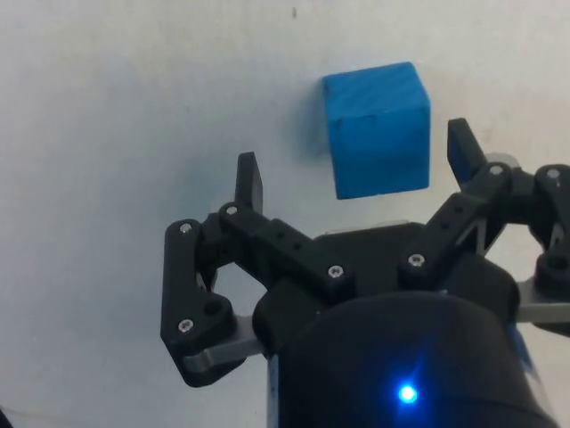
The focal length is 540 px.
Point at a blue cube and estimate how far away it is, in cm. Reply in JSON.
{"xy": [378, 127], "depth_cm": 26.1}
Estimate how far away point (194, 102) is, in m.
0.311
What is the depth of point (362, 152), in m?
0.269
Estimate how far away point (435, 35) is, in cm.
28.6
